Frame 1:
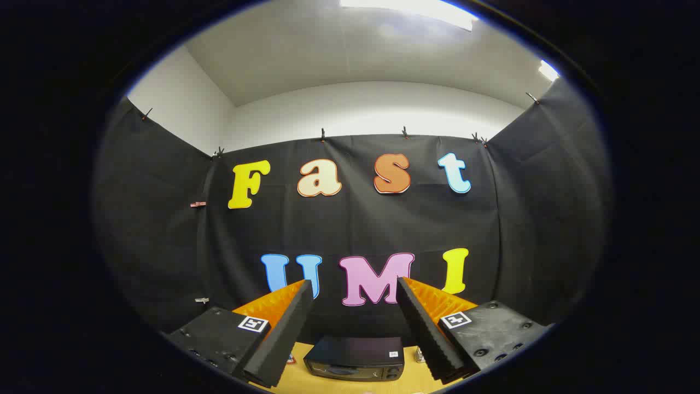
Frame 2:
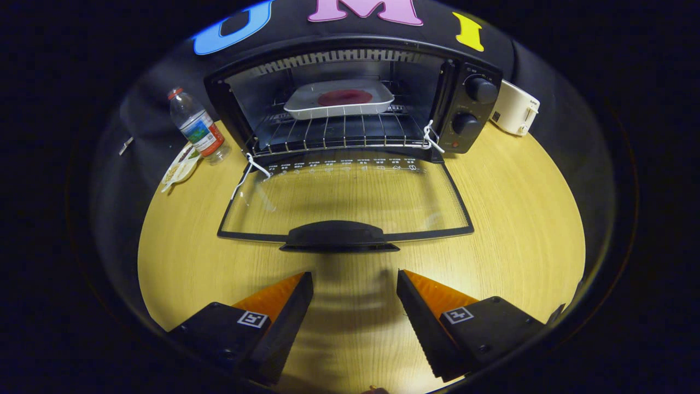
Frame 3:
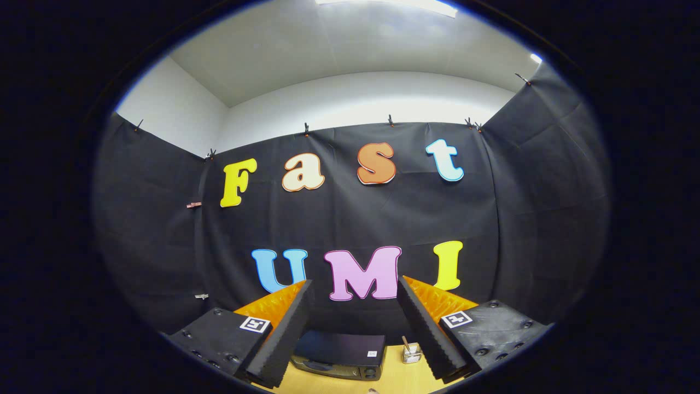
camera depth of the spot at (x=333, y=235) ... 77.6 centimetres
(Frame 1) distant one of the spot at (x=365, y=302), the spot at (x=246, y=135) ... the spot at (x=246, y=135)
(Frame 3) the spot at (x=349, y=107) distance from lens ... 143.6 centimetres
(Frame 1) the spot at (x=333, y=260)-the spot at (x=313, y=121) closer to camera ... the spot at (x=333, y=260)
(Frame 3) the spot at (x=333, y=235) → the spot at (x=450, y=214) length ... 56.6 centimetres
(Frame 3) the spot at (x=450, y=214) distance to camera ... 75.8 centimetres
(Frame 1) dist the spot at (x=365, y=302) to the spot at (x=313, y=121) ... 171.6 centimetres
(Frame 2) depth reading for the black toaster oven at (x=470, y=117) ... 15.6 centimetres
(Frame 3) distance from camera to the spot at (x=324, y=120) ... 142.9 centimetres
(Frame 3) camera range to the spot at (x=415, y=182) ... 80.6 centimetres
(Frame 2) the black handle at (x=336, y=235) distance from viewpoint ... 16.5 centimetres
